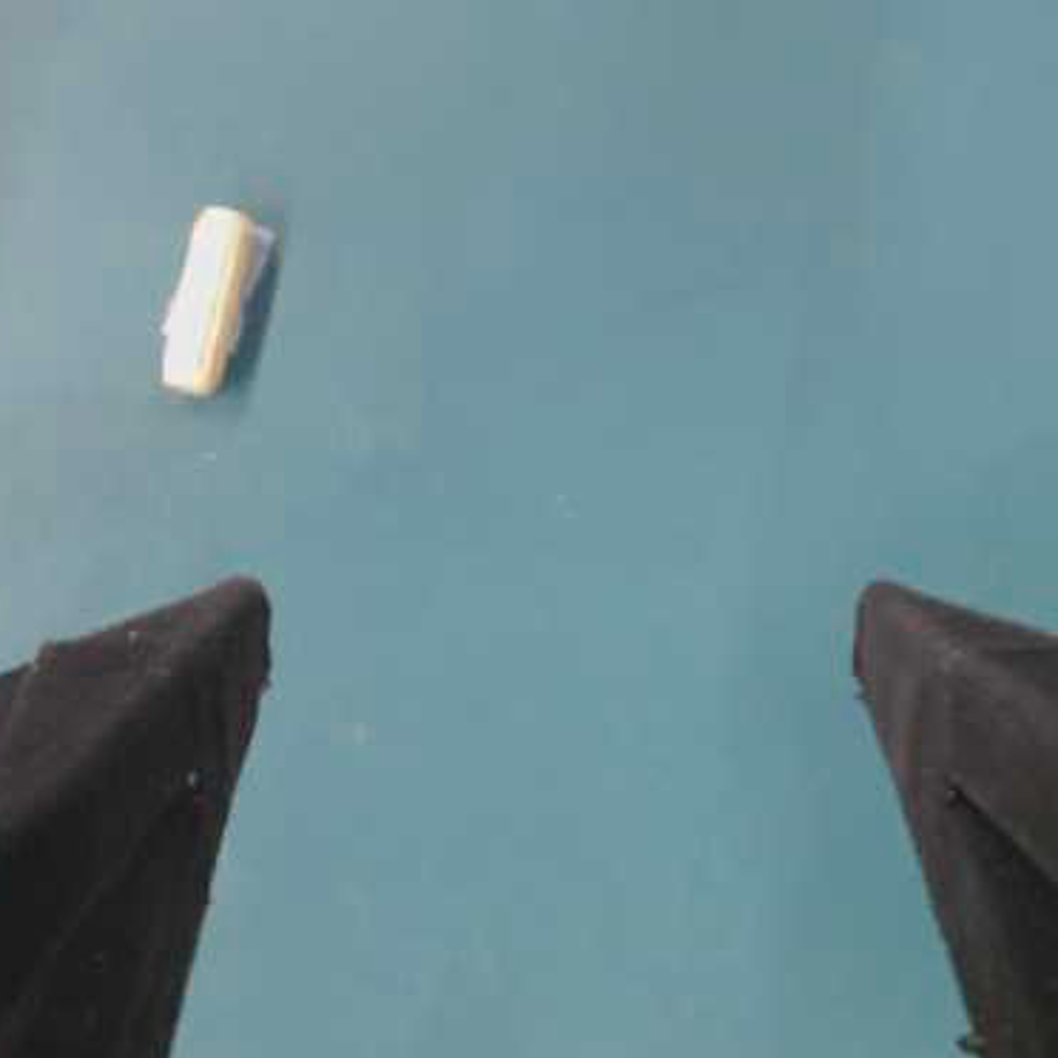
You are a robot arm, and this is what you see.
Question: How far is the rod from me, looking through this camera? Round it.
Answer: 24 centimeters, roughly.

